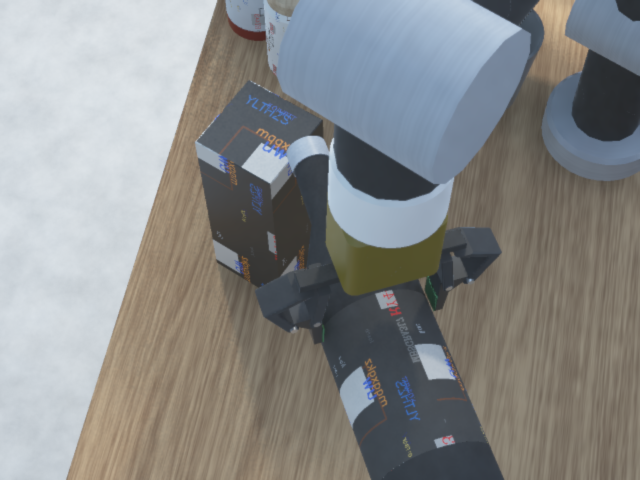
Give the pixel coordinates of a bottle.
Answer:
(392, 363)

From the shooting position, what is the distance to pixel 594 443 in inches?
38.17

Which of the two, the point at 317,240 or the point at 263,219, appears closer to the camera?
the point at 317,240

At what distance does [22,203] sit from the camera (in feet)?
6.323

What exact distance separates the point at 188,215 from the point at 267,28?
19.2 centimetres

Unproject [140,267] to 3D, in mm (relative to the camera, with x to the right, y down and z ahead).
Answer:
(-162, 25, 1055)

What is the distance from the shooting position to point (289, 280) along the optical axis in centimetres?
70.9

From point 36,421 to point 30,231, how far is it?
0.329 metres

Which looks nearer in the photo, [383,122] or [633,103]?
[383,122]

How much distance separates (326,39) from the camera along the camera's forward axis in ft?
1.757

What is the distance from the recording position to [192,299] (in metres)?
1.039

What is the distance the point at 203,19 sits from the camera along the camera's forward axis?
2.115 meters

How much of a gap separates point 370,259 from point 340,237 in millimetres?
21

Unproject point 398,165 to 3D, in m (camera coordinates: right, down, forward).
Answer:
(0.039, -0.037, 0.581)

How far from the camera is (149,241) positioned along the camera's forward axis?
1.068m

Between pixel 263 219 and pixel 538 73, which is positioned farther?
pixel 538 73

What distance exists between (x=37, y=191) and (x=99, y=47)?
0.310 metres

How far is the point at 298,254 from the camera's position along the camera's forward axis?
101.3 centimetres
